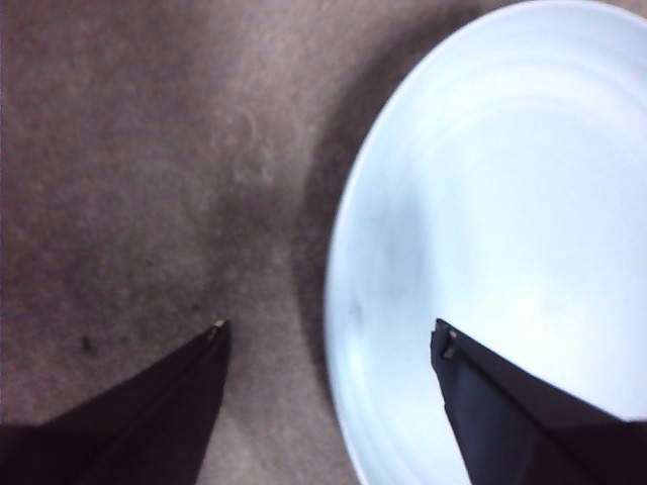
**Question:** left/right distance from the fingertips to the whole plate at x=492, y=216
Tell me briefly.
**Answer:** Maybe 0.060 meters right.

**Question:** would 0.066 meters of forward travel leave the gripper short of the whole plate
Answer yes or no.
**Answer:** No.

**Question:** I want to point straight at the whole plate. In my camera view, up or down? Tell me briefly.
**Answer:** I'd say up.

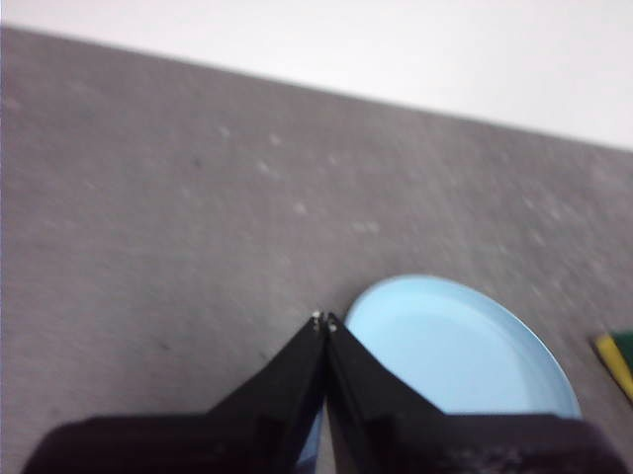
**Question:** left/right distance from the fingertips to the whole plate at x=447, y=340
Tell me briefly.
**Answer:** Maybe 0.113 meters right.

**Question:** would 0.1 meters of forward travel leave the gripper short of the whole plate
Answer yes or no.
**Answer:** Yes.

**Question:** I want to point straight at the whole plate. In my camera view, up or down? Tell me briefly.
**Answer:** I'd say down.

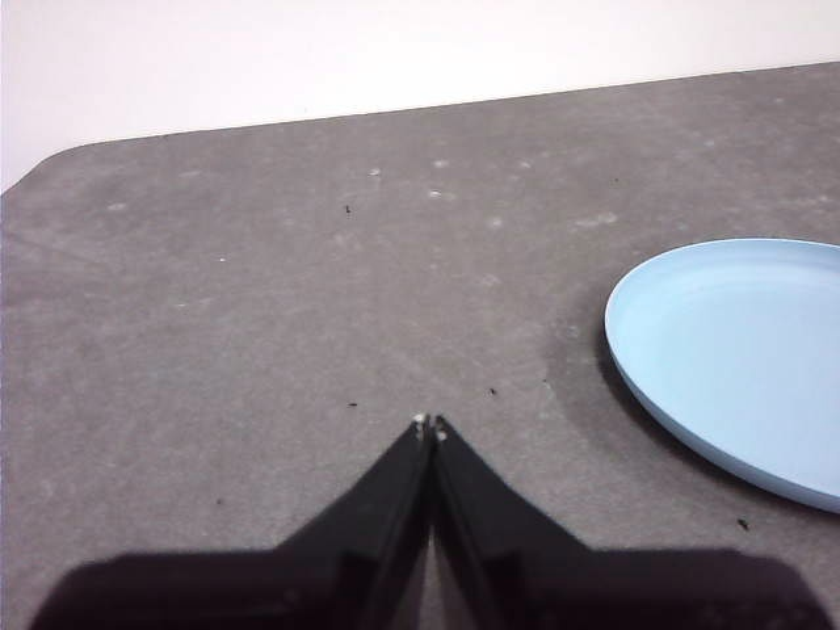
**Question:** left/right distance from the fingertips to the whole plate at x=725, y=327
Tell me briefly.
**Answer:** Maybe 0.165 meters right.

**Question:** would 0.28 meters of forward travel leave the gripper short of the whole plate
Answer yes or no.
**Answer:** No.

